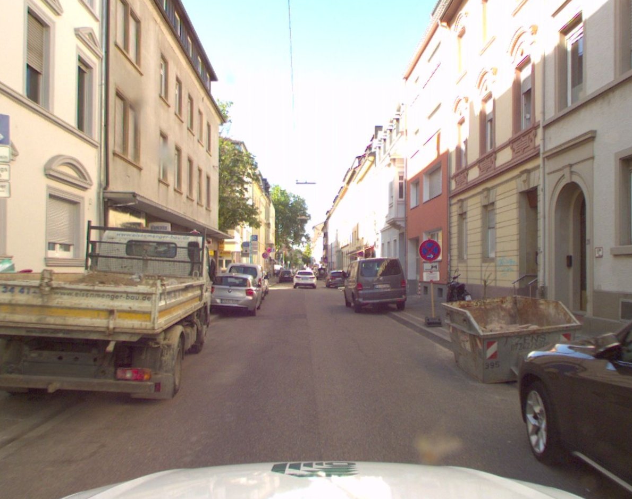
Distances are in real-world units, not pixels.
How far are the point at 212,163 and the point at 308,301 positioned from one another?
13359 millimetres

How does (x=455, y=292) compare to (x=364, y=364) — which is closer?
(x=364, y=364)

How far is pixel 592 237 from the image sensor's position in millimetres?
10604

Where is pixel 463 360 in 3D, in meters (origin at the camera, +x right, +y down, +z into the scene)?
(2.36, 1.76, 8.24)

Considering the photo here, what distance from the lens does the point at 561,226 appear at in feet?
40.3

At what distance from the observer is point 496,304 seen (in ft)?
29.8

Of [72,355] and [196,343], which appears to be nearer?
[72,355]

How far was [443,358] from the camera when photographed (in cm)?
918

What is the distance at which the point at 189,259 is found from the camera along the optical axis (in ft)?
30.7

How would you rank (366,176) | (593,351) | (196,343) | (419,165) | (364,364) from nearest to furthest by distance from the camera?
(593,351)
(364,364)
(196,343)
(419,165)
(366,176)

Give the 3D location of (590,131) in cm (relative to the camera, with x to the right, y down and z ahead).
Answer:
(559, -236, 1067)

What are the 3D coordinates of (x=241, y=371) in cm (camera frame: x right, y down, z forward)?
(-114, 186, 784)

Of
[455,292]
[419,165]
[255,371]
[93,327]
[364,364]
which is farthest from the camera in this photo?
[419,165]

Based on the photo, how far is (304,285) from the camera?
1586 inches

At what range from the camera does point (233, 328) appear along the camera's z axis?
45.3ft

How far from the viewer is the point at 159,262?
931 centimetres

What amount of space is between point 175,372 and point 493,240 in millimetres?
13244

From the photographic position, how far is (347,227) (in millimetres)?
67522

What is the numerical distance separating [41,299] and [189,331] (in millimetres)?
3431

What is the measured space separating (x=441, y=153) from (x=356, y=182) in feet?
107

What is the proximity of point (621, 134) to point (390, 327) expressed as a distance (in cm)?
712

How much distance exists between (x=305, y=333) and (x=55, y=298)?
26.5 ft
